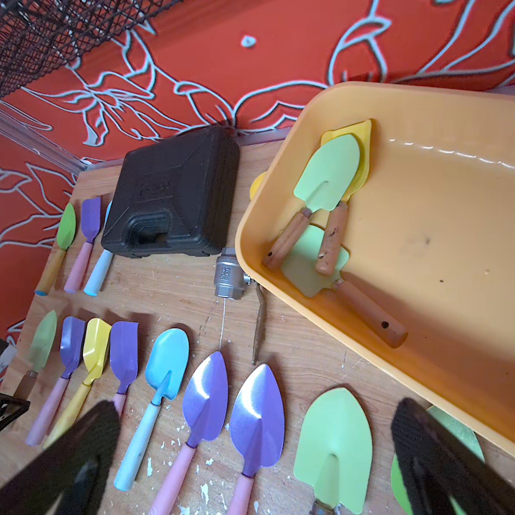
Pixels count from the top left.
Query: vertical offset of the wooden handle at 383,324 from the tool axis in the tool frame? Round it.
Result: For the arm to point straight at the wooden handle at 383,324, its up/down shift in gripper coordinates is 10 centimetres down.
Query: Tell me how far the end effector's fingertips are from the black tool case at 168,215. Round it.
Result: About 38 centimetres from the black tool case at 168,215.
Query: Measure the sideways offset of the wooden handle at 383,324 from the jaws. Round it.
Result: Just about 12 centimetres to the right.
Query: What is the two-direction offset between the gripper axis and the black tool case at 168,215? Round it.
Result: The sideways and vertical offset from the gripper's axis to the black tool case at 168,215 is 14 centimetres to the left and 6 centimetres down.
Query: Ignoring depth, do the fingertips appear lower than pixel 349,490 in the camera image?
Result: No.
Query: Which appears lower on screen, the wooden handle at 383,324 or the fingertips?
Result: In the frame, the fingertips appear lower than the wooden handle at 383,324.
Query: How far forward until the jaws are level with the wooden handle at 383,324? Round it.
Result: Close to 16 centimetres.
